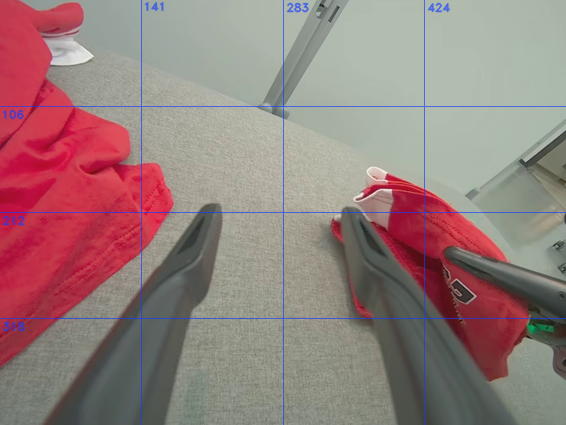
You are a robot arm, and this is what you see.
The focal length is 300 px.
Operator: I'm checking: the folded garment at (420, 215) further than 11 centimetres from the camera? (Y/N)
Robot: Y
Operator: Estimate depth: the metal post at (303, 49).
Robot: 63.9 centimetres
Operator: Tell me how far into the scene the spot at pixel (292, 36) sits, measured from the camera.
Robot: 60.9 centimetres
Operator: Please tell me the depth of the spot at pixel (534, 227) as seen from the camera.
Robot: 218.8 centimetres
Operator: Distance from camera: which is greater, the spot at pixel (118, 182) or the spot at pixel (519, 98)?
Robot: the spot at pixel (519, 98)
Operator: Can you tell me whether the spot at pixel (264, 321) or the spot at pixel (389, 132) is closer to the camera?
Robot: the spot at pixel (264, 321)
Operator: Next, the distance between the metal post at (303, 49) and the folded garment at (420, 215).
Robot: 55.6 centimetres
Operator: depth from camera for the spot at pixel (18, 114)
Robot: 17.8 centimetres
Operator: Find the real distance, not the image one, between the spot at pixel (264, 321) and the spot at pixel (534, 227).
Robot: 270.1 centimetres
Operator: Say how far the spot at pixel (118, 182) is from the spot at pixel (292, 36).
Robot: 57.3 centimetres
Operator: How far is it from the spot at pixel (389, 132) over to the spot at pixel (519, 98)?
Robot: 39.1 centimetres
